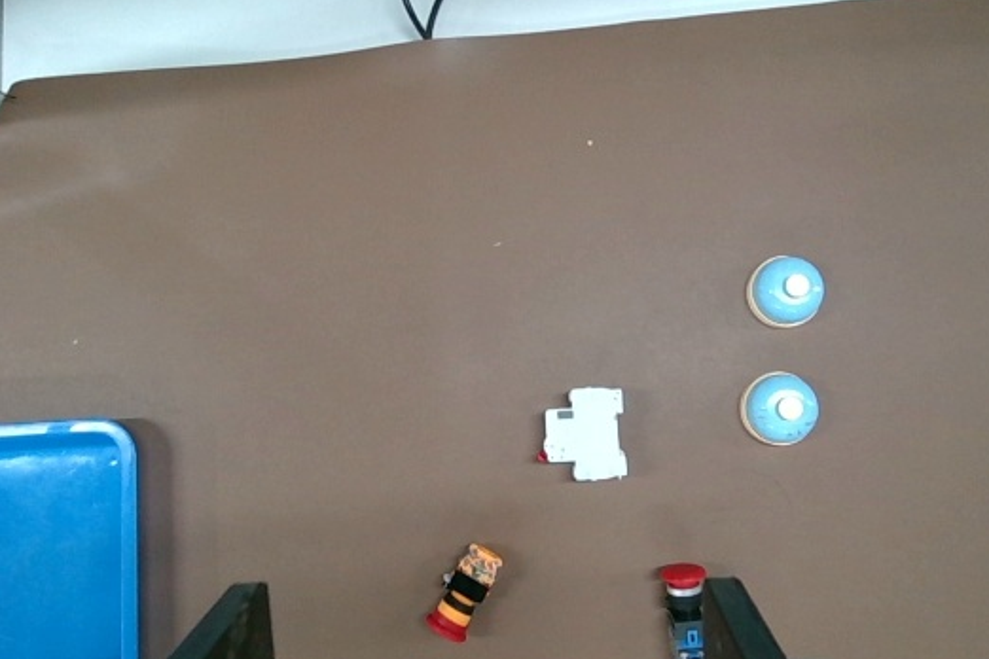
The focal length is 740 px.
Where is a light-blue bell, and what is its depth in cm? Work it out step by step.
Pixel: (785, 290)
Opposite edges: (747, 291), (823, 291)
Size in the image = 823 - 747 = 76 px
Real size ≈ 6.3 cm
Depth = focal length · real size / size in the image = 740 · 6.3 / 76 = 61.3 cm
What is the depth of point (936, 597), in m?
0.626
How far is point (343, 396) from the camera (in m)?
0.664
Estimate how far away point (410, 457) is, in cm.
65.6
